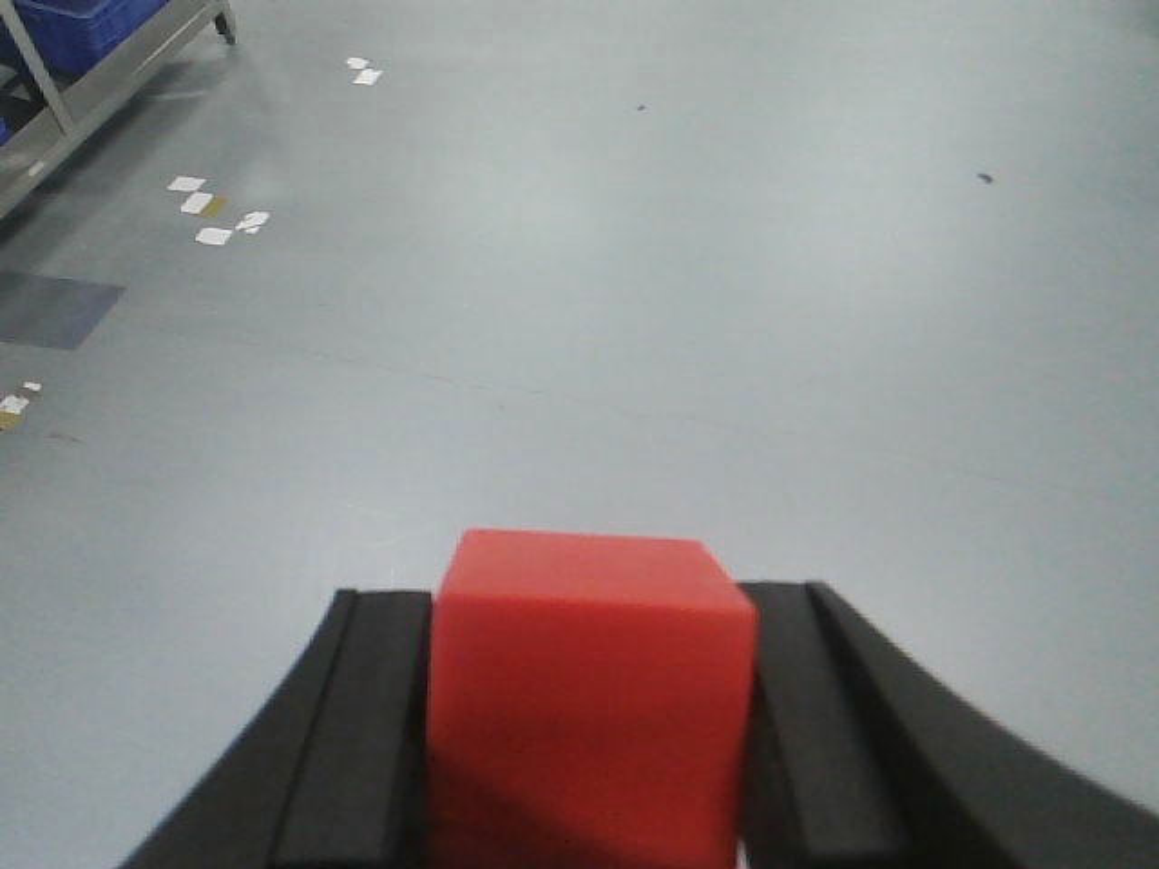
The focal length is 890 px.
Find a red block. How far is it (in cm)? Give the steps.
Pixel: (593, 656)
Edges: (429, 697), (746, 713)
Size in the image = √((746 − 429)² + (713 − 697)²) = 317 px
True size ≈ 3.4 cm
Depth = focal length × true size ÷ size in the image = 890 × 3.4 ÷ 317 = 9.5 cm
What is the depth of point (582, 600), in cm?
9.5
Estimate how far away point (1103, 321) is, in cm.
151.8
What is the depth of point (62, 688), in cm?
114.9
